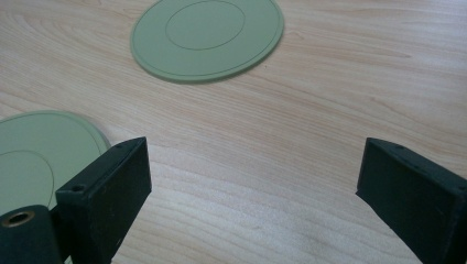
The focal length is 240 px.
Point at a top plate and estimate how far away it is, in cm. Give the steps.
Position in the image: (202, 40)
Edges: (131, 41), (278, 41)
Size in the image = 278 - 131 = 147 px
Real size ≈ 15.2 cm
Distance = focal length · real size / size in the image = 240 · 15.2 / 147 = 24.8 cm
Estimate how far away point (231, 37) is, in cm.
23.7
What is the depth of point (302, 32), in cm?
23.5
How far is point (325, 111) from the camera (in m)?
0.184
